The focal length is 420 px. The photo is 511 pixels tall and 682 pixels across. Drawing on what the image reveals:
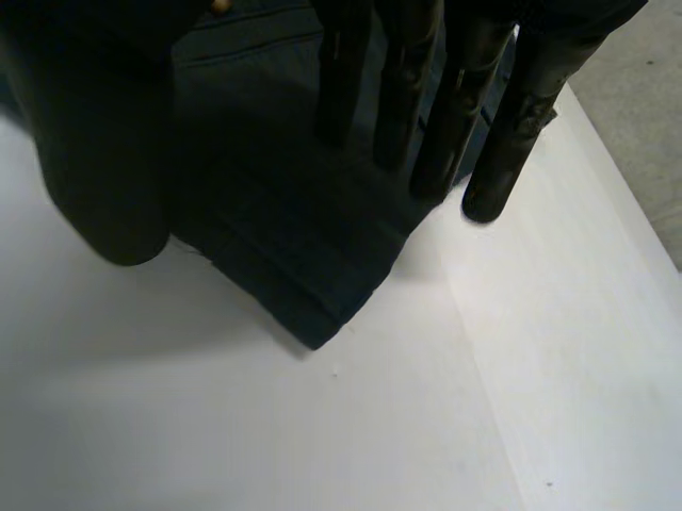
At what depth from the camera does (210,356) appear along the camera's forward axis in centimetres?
13.6

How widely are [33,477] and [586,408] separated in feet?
0.772

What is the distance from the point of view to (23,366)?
4.52 inches

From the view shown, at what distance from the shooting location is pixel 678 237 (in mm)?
549

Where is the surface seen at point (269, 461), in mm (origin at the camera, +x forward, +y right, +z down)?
(132, -21, 66)

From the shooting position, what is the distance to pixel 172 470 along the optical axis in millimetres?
120

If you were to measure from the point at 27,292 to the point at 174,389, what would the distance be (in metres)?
0.051

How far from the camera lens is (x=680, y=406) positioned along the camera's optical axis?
0.291 meters

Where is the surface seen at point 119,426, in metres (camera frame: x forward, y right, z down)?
(0.119, -0.062, 0.050)

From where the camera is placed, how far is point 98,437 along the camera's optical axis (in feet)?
0.382

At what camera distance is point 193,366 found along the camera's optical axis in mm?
133

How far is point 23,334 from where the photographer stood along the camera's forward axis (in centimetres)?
11.8

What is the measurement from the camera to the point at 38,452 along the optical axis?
0.361 feet

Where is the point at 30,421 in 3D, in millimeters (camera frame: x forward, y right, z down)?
(111, -82, 45)

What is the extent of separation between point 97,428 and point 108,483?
0.049 ft
